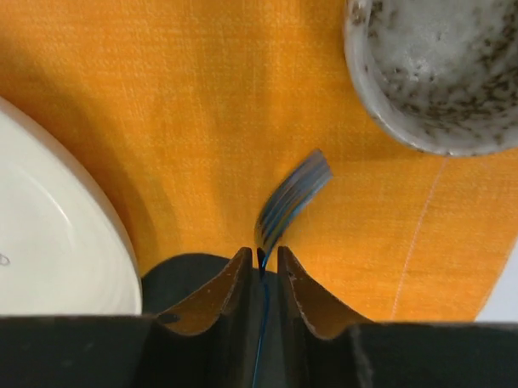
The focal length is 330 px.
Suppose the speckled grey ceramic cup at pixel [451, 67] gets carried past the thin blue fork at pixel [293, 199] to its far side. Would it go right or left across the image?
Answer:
left
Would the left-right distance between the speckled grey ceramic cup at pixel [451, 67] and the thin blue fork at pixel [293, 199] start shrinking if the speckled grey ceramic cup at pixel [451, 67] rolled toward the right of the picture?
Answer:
no
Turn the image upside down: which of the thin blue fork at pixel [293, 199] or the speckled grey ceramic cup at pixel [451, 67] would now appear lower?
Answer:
the speckled grey ceramic cup
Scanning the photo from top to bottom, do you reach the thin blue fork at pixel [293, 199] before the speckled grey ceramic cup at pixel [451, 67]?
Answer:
no
